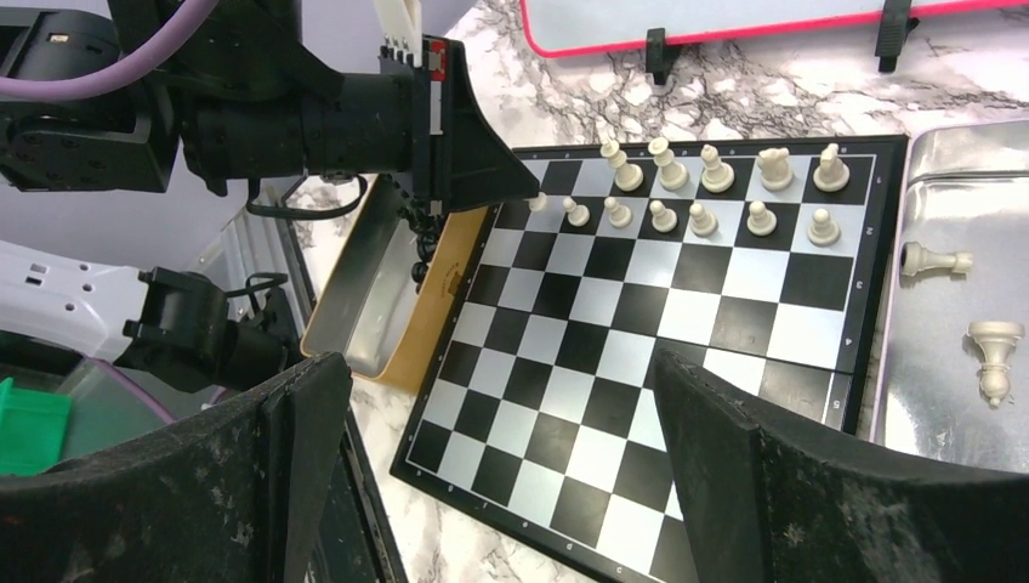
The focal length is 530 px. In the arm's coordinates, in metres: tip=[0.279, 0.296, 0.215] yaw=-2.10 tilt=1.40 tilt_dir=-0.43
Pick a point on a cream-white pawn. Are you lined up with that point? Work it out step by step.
Cream-white pawn: pixel (762, 221)
Going straight down, the gripper lands at: (673, 468)
Offset right in the image: about 0.075 m
Offset up in the image: about 0.129 m
Image right, in the arm's axes = (cos(yaw), sin(yaw)) = (cos(-2.10), sin(-2.10)) = (-0.505, -0.863)
Image up, in the arm's axes = (-sin(yaw), cos(yaw)) = (0.863, -0.505)
Move = offset right * image right + offset up * image up = 0.075 * (-0.505, -0.863) + 0.129 * (0.863, -0.505) = (0.073, -0.130) m
New position = tip + move = (0.279, 0.296) + (0.073, -0.130) = (0.352, 0.166) m
Length of the move = sqrt(0.073^2 + (-0.130)^2) = 0.149 m
Lined up (within 0.02 m)? 0.149 >= 0.02, so no
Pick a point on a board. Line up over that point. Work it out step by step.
Board: pixel (534, 442)
Going straight down, the gripper lands at: (673, 468)
Offset right in the image: about -0.086 m
Offset up in the image: about 0.025 m
Image right, in the arm's axes = (cos(yaw), sin(yaw)) = (cos(-2.10), sin(-2.10)) = (-0.505, -0.863)
Image up, in the arm's axes = (-sin(yaw), cos(yaw)) = (0.863, -0.505)
Move = offset right * image right + offset up * image up = -0.086 * (-0.505, -0.863) + 0.025 * (0.863, -0.505) = (0.065, 0.062) m
New position = tip + move = (0.279, 0.296) + (0.065, 0.062) = (0.344, 0.358) m
Length of the move = sqrt(0.065^2 + 0.062^2) = 0.090 m
Lined up before moving (within 0.02 m)? 0.090 >= 0.02, so no
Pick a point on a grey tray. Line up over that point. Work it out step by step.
Grey tray: pixel (966, 197)
Going straight down, the gripper lands at: (673, 468)
Offset right in the image: about 0.173 m
Offset up in the image: about 0.122 m
Image right, in the arm's axes = (cos(yaw), sin(yaw)) = (cos(-2.10), sin(-2.10)) = (-0.505, -0.863)
Image up, in the arm's axes = (-sin(yaw), cos(yaw)) = (0.863, -0.505)
Move = offset right * image right + offset up * image up = 0.173 * (-0.505, -0.863) + 0.122 * (0.863, -0.505) = (0.018, -0.211) m
New position = tip + move = (0.279, 0.296) + (0.018, -0.211) = (0.297, 0.085) m
Length of the move = sqrt(0.018^2 + (-0.211)^2) = 0.212 m
Lined up before moving (within 0.02 m)? 0.212 >= 0.02, so no
